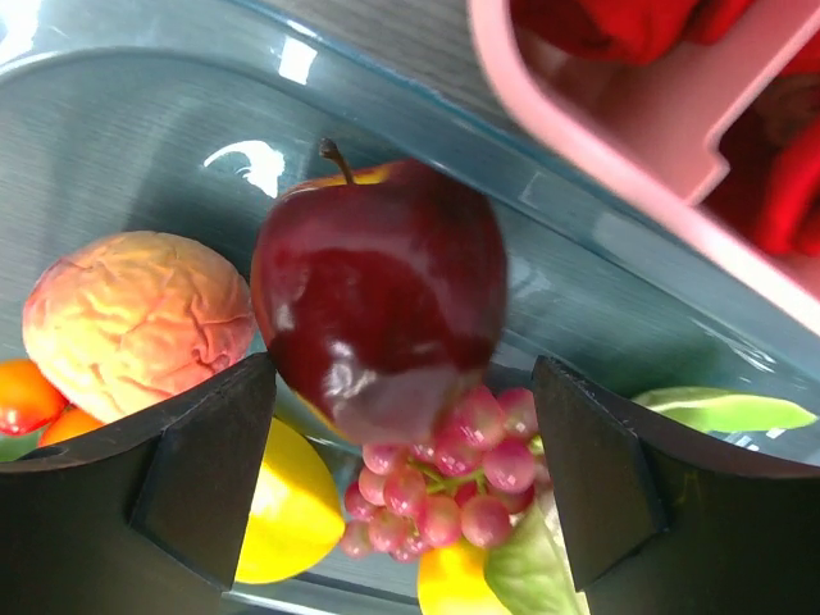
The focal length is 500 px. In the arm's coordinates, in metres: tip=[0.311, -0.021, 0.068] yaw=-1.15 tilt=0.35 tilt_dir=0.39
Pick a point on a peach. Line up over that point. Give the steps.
Peach: at (144, 313)
Going straight down, the gripper lands at: (402, 367)
Error right in the image ≈ -0.073 m
Error up in the image ≈ 0.017 m
Image right, in the arm's axes = (cos(yaw), sin(yaw)) = (cos(-1.15), sin(-1.15)) = (0.408, -0.913)
Image up, in the arm's axes = (-sin(yaw), cos(yaw)) = (0.913, 0.408)
Move = error right · image right + error up · image up = -0.073 · (0.408, -0.913) + 0.017 · (0.913, 0.408) = (-0.014, 0.074) m
Target = tip + move = (0.311, -0.021) + (-0.014, 0.074) = (0.297, 0.053) m
Length of the move = √((-0.014)² + 0.074²) = 0.075 m
Lined up to begin with (within 0.02 m)? 0.075 ≥ 0.02, so no
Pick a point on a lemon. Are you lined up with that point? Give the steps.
Lemon: at (295, 522)
Going straight down, the gripper lands at: (402, 367)
Error right in the image ≈ -0.046 m
Error up in the image ≈ -0.095 m
Image right, in the arm's axes = (cos(yaw), sin(yaw)) = (cos(-1.15), sin(-1.15)) = (0.408, -0.913)
Image up, in the arm's axes = (-sin(yaw), cos(yaw)) = (0.913, 0.408)
Move = error right · image right + error up · image up = -0.046 · (0.408, -0.913) + (-0.095) · (0.913, 0.408) = (-0.106, 0.003) m
Target = tip + move = (0.311, -0.021) + (-0.106, 0.003) = (0.205, -0.018) m
Length of the move = √((-0.106)² + 0.003²) = 0.106 m
Lined up (within 0.02 m)? 0.106 ≥ 0.02, so no
